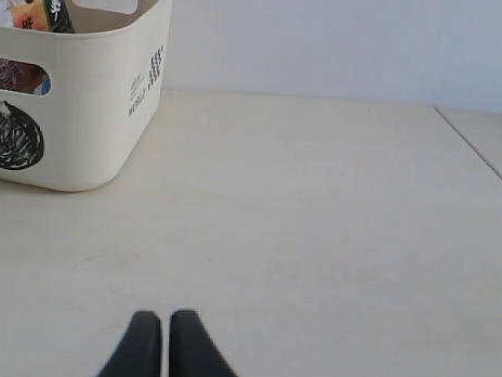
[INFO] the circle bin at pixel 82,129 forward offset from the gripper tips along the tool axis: 31.5 cm.
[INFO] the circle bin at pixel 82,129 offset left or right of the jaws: Left by 6.8 cm.
